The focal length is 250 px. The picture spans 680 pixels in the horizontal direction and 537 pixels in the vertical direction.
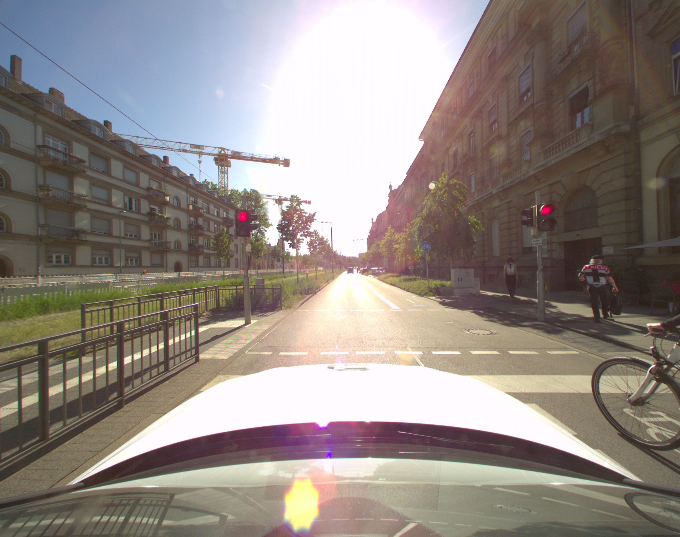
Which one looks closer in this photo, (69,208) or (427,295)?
(427,295)

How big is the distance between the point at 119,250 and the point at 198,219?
1620 cm

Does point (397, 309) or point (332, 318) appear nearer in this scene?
point (332, 318)

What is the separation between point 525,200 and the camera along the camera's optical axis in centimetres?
1495

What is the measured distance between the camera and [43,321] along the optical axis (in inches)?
332

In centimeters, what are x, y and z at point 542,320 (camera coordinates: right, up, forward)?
(550, -146, 706)

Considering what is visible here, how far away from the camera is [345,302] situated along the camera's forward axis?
1136 centimetres

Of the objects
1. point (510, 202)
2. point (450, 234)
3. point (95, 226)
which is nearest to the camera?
point (450, 234)

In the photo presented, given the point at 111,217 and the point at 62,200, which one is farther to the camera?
the point at 111,217

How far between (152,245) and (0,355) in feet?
109

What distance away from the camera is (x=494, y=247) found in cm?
1908

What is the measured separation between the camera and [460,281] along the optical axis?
14.2 m

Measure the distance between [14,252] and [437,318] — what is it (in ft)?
98.3

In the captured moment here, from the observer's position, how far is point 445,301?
38.0 feet

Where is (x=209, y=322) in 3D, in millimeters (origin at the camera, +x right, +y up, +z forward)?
(-4043, -1622, 7593)

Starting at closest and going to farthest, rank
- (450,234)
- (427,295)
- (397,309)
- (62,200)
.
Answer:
(397,309) < (427,295) < (450,234) < (62,200)

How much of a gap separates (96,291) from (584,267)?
20.8 metres

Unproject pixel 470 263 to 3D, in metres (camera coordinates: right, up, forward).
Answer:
(10.90, 0.30, 22.04)

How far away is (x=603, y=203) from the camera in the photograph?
1034 centimetres

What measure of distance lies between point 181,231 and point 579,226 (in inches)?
1738

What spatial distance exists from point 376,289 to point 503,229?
31.3ft

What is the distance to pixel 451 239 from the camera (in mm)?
14512

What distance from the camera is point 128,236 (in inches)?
1153
